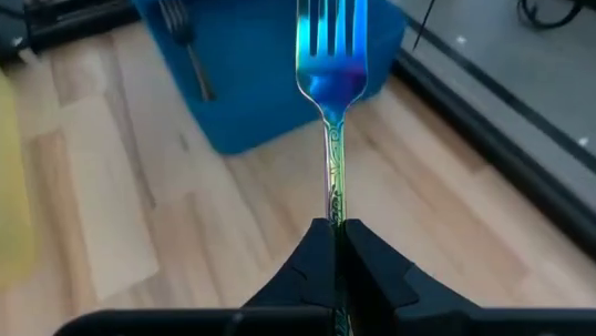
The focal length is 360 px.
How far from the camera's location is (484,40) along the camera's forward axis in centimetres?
172.2

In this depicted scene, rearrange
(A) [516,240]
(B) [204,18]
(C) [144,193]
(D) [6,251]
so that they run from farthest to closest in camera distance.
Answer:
(B) [204,18]
(C) [144,193]
(A) [516,240]
(D) [6,251]

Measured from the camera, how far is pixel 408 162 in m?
0.286

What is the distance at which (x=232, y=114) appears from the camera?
259mm

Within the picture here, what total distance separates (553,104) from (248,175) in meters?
1.617

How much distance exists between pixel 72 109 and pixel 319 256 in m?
0.350

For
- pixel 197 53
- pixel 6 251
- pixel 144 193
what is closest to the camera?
pixel 6 251

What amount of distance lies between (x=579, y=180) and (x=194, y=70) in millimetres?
1409

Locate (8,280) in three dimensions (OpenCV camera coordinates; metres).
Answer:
(-0.191, 0.074, 0.239)

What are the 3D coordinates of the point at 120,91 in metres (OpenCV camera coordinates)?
(-0.173, -0.074, 0.354)

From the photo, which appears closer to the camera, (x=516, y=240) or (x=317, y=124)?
(x=516, y=240)

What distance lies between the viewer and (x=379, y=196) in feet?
0.880

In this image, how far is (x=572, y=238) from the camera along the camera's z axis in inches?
9.43

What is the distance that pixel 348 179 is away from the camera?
11.00 inches

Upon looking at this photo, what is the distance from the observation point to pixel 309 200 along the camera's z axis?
269mm

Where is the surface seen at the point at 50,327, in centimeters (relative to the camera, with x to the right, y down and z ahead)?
(-15.4, 9.9, 22.5)

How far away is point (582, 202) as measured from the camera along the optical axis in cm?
23.9

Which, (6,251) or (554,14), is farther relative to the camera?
(554,14)

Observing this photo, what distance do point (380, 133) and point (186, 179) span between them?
164 mm

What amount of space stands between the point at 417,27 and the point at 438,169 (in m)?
1.767

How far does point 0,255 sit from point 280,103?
0.669ft

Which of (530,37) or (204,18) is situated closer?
(204,18)

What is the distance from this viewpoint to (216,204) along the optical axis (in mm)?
272
